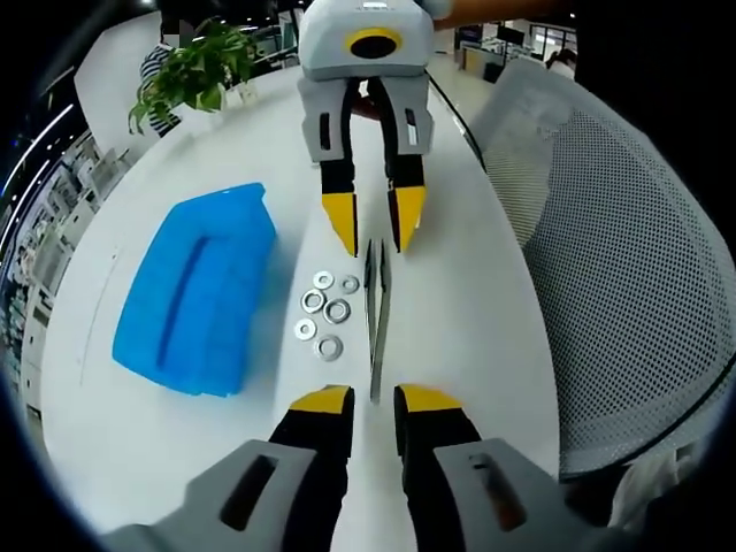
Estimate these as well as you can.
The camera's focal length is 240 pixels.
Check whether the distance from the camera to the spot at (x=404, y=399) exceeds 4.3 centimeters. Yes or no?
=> Yes
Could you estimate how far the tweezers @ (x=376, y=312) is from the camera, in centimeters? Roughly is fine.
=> 17 centimeters, roughly.
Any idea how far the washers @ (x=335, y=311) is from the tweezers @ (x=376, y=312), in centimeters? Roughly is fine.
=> It's about 3 centimeters.
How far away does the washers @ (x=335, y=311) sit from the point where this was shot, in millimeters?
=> 170 millimeters, roughly.
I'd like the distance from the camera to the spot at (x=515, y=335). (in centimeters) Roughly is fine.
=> Depth: 15 centimeters.
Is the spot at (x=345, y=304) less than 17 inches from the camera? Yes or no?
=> Yes
